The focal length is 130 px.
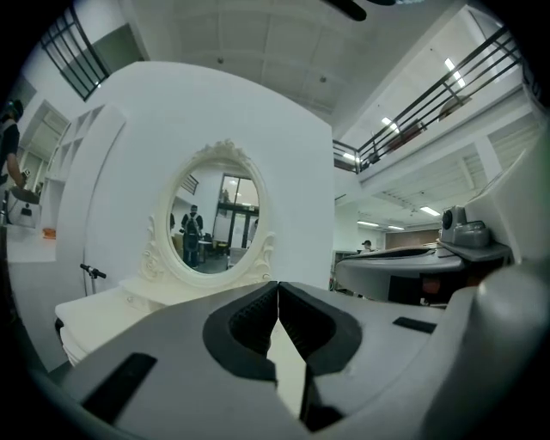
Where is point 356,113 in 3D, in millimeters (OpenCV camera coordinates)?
(2333, -3106, 2837)

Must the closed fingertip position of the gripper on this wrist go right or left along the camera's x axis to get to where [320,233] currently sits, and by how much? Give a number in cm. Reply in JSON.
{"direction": "right", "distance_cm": 22.3}

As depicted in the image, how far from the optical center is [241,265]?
20.45 inches

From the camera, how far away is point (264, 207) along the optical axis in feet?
1.925

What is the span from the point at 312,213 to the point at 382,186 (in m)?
2.633

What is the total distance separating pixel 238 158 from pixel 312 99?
4.814 metres

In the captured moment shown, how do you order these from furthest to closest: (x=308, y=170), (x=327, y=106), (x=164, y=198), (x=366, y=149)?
(x=327, y=106), (x=366, y=149), (x=308, y=170), (x=164, y=198)

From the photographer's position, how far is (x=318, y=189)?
0.714m

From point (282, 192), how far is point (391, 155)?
2.629 m

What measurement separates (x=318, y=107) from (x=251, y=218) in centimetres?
518.0

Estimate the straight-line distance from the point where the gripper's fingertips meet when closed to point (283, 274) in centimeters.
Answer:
53.6

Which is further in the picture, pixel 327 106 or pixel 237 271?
pixel 327 106

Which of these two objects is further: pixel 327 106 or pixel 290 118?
pixel 327 106

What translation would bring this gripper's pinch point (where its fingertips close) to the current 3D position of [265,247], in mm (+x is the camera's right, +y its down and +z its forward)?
(-57, 79, 447)

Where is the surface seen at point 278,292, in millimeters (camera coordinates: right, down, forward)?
(1, 64, 100)

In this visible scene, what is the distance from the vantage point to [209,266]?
0.548m

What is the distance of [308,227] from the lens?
665 millimetres

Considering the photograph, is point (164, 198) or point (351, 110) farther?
point (351, 110)

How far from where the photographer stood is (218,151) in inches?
22.81

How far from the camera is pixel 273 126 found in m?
0.713

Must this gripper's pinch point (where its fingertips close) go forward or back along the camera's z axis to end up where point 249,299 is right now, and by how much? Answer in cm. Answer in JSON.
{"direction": "back", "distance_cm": 3.8}

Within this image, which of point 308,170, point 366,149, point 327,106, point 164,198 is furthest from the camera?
point 327,106

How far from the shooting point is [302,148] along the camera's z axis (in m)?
0.730

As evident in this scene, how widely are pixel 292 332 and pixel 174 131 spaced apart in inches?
40.46

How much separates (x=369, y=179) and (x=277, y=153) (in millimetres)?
2788

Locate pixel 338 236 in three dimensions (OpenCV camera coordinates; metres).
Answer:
(1.944, 0.608, 3.881)

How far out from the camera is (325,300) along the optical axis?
70 millimetres
